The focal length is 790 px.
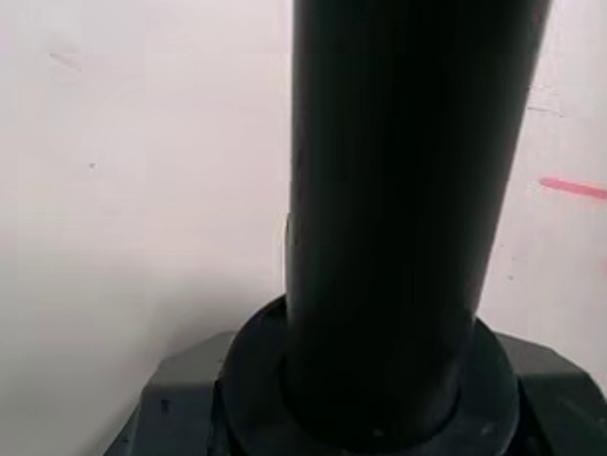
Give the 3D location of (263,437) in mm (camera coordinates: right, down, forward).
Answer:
(-4, 18, 69)

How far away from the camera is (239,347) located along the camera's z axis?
0.248 ft

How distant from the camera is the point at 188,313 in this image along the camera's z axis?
0.111 m

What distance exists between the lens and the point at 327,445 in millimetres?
68

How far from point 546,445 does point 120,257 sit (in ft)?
0.235

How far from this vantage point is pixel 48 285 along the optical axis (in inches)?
4.48

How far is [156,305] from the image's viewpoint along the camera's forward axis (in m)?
0.112

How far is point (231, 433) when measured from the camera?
0.227 ft

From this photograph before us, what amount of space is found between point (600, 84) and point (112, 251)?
98 millimetres

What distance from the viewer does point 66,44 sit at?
15.9cm

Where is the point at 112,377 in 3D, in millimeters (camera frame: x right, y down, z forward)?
(-25, 20, 103)

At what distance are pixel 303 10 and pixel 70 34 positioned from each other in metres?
0.120

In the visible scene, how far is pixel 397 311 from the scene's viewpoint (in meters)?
0.060

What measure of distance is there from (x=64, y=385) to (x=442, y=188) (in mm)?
67

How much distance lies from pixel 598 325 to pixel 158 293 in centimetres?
6.4

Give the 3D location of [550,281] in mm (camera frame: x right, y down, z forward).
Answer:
(37, 8, 120)

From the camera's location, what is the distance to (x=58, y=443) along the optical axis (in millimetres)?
96
